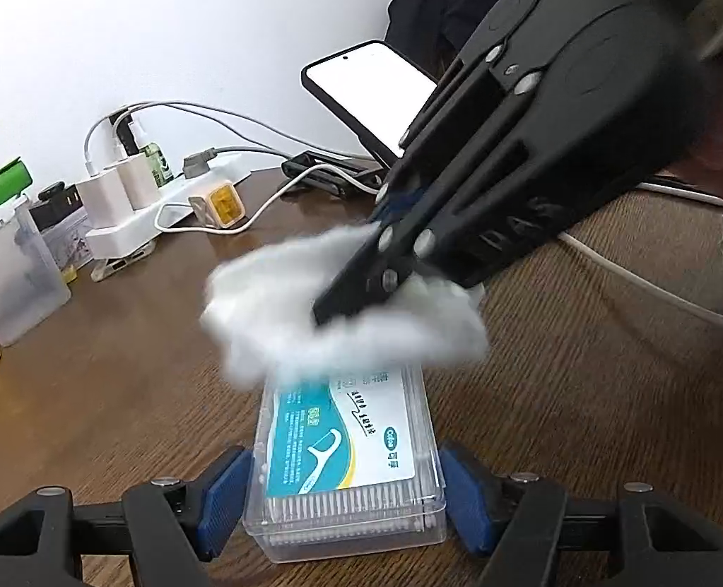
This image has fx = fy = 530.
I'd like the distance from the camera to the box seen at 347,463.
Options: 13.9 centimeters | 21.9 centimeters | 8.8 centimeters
13.9 centimeters
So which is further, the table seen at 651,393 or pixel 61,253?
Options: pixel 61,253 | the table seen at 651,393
pixel 61,253
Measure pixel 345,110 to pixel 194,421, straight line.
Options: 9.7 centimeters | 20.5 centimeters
20.5 centimeters
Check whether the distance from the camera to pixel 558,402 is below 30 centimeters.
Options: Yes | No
Yes
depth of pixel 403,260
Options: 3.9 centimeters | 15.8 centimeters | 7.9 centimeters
15.8 centimeters
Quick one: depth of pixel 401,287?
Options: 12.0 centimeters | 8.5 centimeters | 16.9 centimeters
16.9 centimeters
